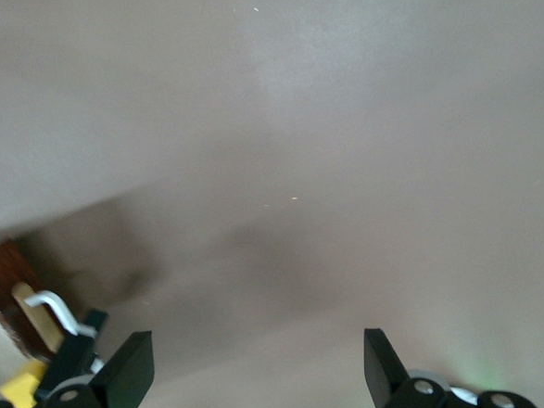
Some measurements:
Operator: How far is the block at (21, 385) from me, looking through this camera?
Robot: It's 17.8 in away.
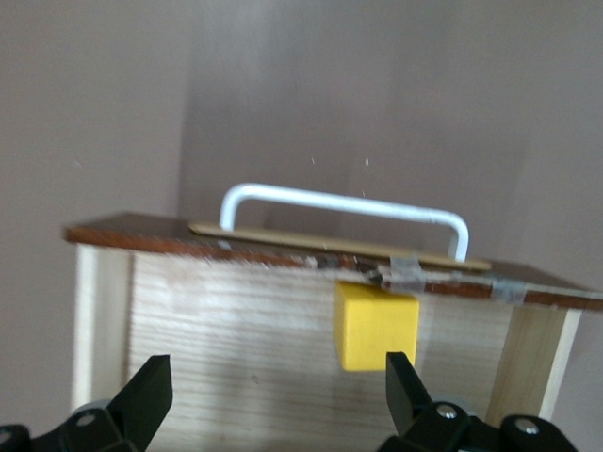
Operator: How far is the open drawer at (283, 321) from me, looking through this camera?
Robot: It's 11.1 in away.
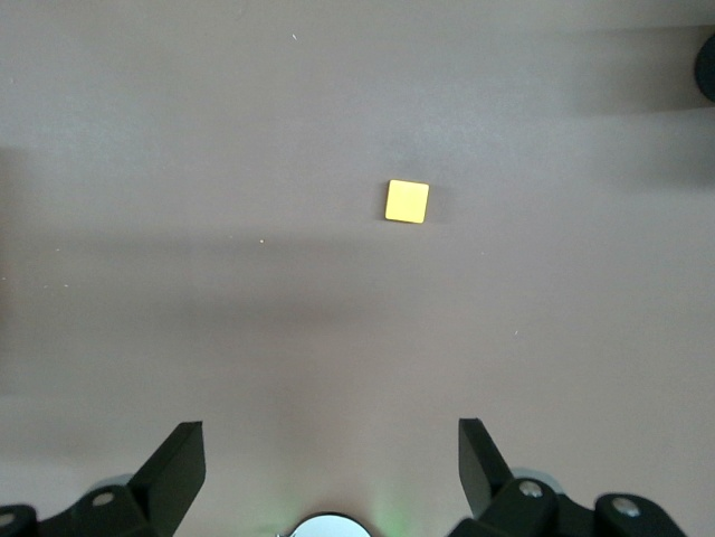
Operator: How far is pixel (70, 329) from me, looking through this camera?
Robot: It's 26.5 in away.
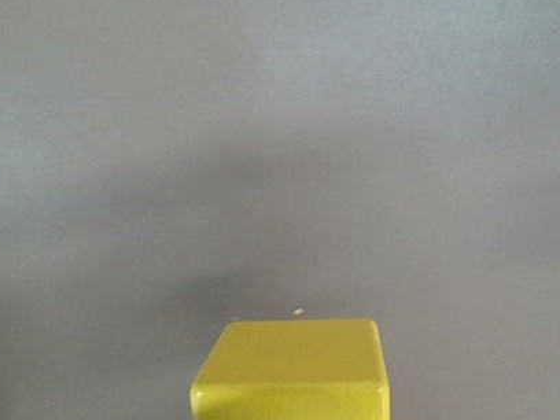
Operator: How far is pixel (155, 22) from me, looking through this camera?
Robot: It's 13.3 in away.
